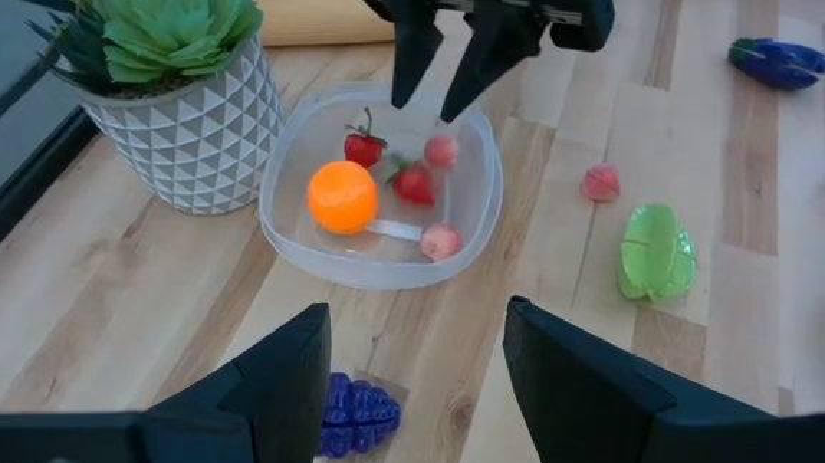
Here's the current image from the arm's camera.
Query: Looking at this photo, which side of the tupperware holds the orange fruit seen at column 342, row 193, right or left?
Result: left
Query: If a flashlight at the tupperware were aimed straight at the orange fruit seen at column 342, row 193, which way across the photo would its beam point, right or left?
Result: left
